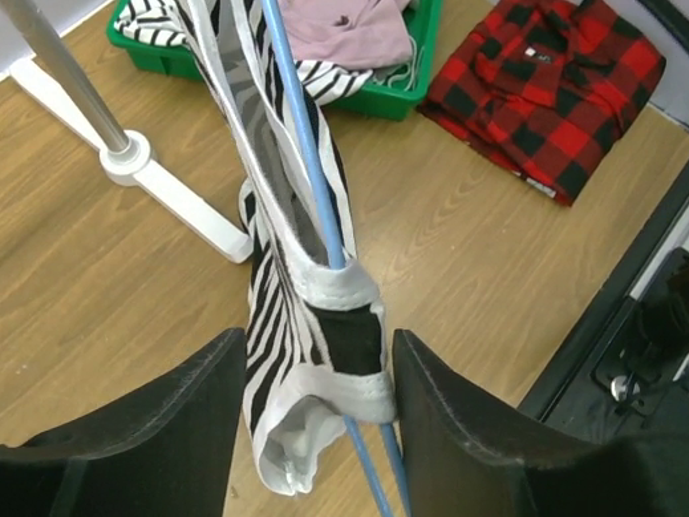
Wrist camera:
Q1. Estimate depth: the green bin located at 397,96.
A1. 58.5 cm.

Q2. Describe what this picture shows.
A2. Two dark gripper fingers are at a black-and-white striped garment hanging on a light blue rod, above a wood-look floor with a green bin of clothes and a folded checked garment.

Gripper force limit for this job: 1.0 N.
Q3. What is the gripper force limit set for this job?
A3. The gripper force limit is 1.0 N.

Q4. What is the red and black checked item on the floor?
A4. A folded plaid garment

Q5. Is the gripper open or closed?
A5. The gripper's fingers are apart, with striped fabric between them.

